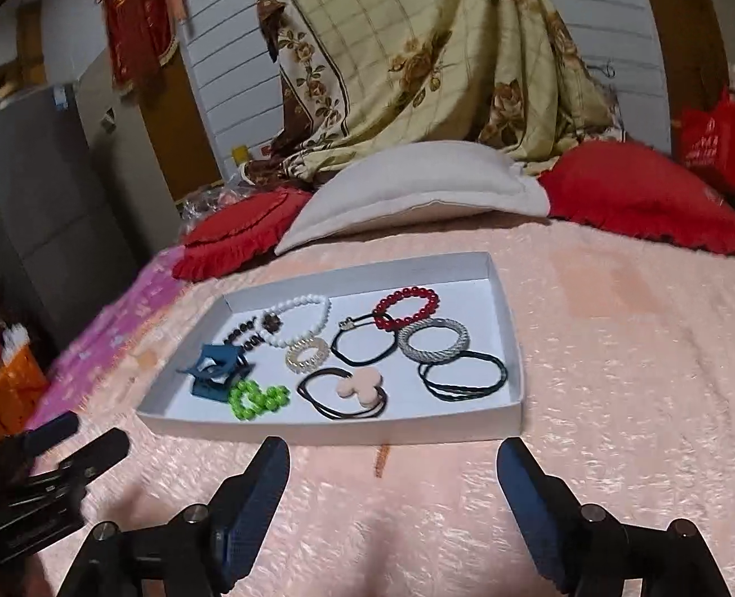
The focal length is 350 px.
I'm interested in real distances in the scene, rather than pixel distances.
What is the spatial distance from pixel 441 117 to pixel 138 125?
57.19 inches

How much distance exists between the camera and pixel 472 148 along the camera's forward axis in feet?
1.750

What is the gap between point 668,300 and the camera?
245 mm

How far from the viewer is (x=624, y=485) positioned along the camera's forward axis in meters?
0.134

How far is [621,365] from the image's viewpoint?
0.205 meters

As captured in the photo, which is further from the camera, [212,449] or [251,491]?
[212,449]

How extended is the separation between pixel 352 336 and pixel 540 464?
204 mm

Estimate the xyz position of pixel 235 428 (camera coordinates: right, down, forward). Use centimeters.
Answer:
(-9.8, 9.1, 22.8)

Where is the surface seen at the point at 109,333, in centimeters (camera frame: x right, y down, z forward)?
(-56.4, 4.9, 60.5)

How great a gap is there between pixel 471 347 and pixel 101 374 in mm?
569

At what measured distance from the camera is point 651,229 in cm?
35.0

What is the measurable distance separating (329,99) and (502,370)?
43.51 inches

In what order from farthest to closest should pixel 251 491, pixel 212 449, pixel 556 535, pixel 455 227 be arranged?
pixel 455 227 → pixel 212 449 → pixel 251 491 → pixel 556 535

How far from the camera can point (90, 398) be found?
1.293 ft

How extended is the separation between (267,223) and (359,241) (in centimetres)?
18.0

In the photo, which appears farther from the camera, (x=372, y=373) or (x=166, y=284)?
(x=166, y=284)

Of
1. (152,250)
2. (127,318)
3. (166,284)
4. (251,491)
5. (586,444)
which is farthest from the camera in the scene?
(152,250)

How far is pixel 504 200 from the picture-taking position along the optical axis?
1.415 ft

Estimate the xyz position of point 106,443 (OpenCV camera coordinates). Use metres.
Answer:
(-0.147, 0.072, 0.140)

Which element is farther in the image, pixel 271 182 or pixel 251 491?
pixel 271 182

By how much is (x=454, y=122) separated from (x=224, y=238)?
0.664 m

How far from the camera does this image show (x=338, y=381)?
0.277m

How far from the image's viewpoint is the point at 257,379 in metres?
0.308
